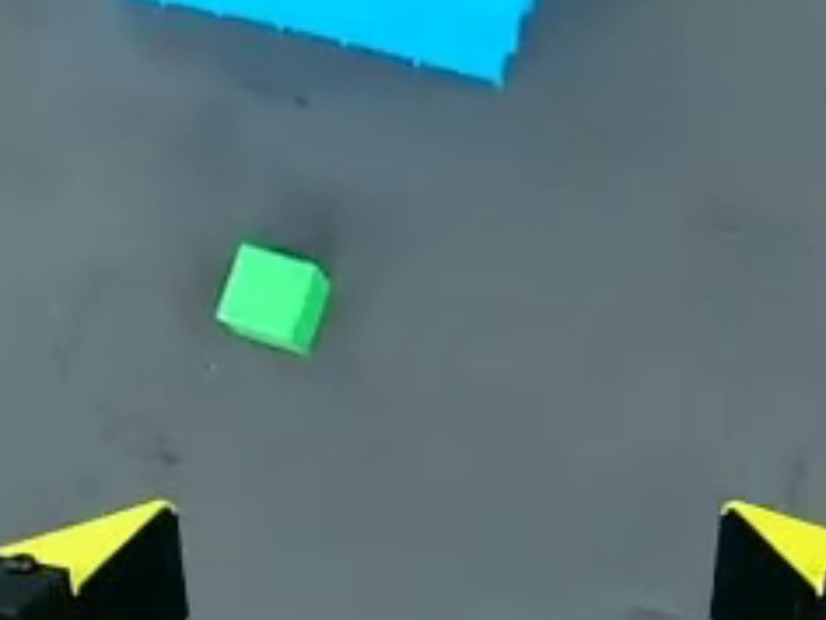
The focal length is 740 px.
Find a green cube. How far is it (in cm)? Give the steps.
Location: (278, 295)
Edges: (259, 342), (288, 256)
Apparent size = √((288 − 259)² + (342 − 256)²) = 91 px
Physical size ≈ 3.3 cm
Distance = focal length × physical size ÷ apparent size = 740 × 3.3 ÷ 91 = 26.8 cm
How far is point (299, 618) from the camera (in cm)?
24.9
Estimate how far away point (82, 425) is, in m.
0.272
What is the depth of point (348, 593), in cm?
25.2
